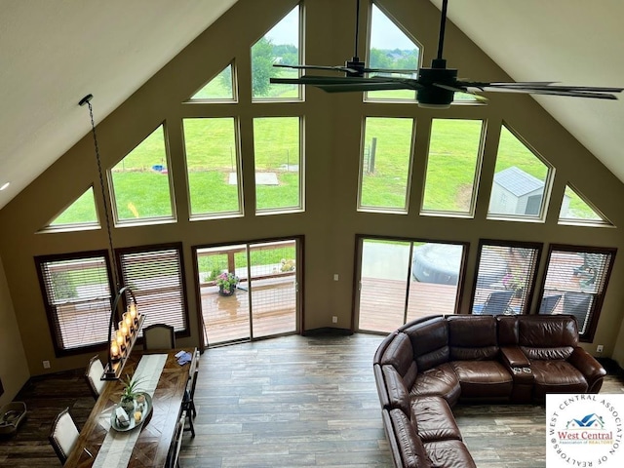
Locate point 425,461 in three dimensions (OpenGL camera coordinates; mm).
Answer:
(1192, -2390, -4617)

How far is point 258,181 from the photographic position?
7.25 metres

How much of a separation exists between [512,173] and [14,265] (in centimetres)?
769

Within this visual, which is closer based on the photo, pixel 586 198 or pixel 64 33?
pixel 64 33

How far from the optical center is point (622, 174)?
254 inches

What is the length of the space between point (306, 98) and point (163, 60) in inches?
85.5

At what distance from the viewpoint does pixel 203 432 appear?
6.01 m

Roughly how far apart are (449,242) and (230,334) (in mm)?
4181

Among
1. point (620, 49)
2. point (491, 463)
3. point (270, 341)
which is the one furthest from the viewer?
point (270, 341)

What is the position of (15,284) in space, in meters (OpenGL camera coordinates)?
(-4.36, -0.74, -6.46)

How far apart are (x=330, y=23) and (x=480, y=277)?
15.7ft

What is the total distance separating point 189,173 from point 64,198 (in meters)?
1.79

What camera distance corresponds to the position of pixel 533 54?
16.7 feet

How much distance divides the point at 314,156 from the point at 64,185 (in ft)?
12.3

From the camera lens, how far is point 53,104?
3678 mm

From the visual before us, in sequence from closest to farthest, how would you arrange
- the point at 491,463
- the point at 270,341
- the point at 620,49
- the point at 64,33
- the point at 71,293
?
the point at 64,33 < the point at 620,49 < the point at 491,463 < the point at 71,293 < the point at 270,341

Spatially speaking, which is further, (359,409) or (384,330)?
(384,330)

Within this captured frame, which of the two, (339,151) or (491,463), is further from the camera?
(339,151)

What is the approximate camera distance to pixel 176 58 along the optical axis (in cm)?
625

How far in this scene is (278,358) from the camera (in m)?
7.55

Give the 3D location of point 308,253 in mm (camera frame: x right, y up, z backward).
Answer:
(-60, -335, -7746)

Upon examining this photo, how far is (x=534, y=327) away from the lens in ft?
23.0

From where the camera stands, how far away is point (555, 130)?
263 inches
